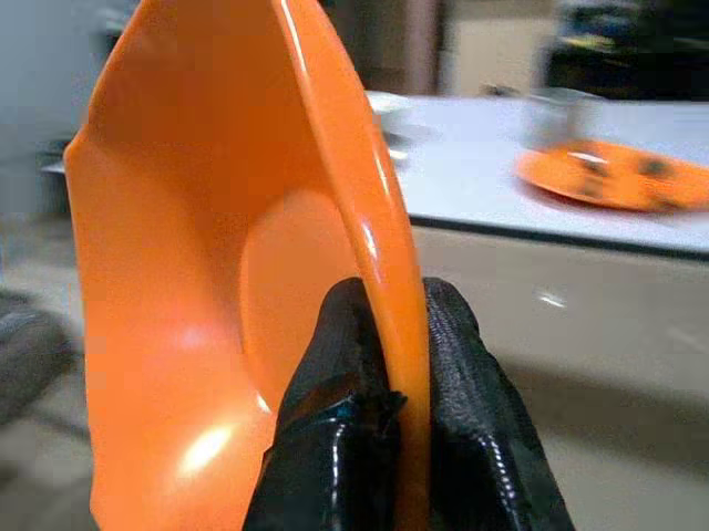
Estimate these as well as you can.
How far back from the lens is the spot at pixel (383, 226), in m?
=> The camera is 0.06 m from the spot at pixel (383, 226).
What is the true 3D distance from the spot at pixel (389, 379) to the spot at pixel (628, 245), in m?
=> I get 0.44 m.
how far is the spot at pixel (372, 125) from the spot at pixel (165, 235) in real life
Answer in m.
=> Somewhere around 0.15 m.
